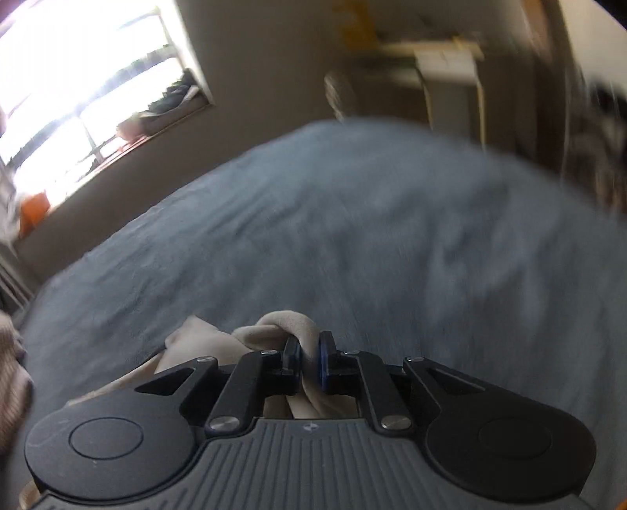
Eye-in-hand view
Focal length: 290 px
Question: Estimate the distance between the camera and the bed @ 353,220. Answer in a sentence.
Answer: The camera sees the bed @ 353,220 at a depth of 14.8 inches.

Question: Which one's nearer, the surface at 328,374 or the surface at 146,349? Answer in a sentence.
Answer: Between the surface at 328,374 and the surface at 146,349, the one more in the foreground is the surface at 328,374.

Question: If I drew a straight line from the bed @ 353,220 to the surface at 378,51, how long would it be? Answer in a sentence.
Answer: The Euclidean distance from the bed @ 353,220 to the surface at 378,51 measures 42.9 inches.

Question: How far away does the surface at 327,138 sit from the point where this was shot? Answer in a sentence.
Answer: The surface at 327,138 lies at roughly 25.9 inches from the camera.

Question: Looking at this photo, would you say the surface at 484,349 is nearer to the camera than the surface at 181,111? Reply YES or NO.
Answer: YES

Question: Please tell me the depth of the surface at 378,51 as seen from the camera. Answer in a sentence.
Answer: The camera sees the surface at 378,51 at a depth of 38.5 inches.

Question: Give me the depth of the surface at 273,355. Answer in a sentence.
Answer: The camera sees the surface at 273,355 at a depth of 4.0 inches.

